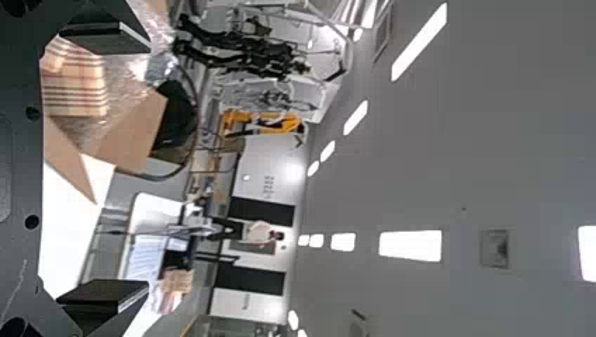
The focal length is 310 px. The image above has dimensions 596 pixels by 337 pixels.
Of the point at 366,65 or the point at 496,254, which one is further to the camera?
the point at 366,65

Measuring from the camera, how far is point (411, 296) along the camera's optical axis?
2.992 meters

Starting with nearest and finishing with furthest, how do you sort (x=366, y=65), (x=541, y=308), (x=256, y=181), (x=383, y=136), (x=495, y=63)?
(x=541, y=308) → (x=495, y=63) → (x=383, y=136) → (x=366, y=65) → (x=256, y=181)

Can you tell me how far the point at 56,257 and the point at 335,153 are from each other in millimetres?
6754

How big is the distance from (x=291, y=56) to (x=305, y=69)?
22.2 cm

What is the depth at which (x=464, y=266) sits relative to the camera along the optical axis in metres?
2.324

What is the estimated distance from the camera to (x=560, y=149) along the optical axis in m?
1.734

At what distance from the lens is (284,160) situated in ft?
30.404

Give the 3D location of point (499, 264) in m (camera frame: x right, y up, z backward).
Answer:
(1.336, -0.648, -2.001)

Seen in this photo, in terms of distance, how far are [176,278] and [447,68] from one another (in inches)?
120.47

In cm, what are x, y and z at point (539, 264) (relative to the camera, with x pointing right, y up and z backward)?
(138.3, -56.1, -173.1)

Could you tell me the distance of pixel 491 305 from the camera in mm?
2010

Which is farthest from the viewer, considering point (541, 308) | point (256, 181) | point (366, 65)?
point (256, 181)

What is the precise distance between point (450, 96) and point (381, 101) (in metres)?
1.883

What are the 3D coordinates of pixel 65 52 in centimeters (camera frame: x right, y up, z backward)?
(-21.3, 10.5, -27.6)

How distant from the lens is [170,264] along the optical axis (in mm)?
1539

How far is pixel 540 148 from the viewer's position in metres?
1.859

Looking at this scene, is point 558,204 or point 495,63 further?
point 495,63

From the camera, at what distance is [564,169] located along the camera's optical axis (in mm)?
1688

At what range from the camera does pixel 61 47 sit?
10.60 inches

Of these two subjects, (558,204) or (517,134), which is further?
(517,134)

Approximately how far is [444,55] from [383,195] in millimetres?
1886

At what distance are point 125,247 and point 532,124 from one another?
2358 millimetres
